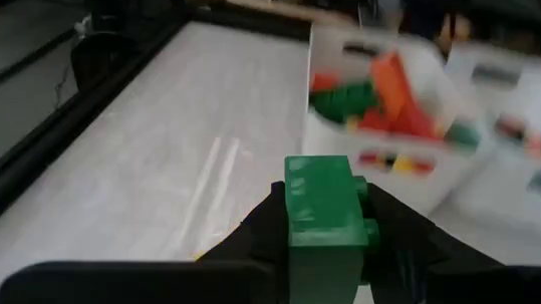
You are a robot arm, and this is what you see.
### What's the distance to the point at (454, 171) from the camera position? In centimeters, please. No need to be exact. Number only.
23

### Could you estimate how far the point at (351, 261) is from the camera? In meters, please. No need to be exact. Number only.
0.08

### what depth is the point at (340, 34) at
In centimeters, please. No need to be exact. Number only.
36

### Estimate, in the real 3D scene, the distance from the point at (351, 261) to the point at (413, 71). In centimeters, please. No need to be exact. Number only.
33

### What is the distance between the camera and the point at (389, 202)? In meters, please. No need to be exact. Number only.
0.09

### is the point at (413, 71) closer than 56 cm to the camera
Yes.

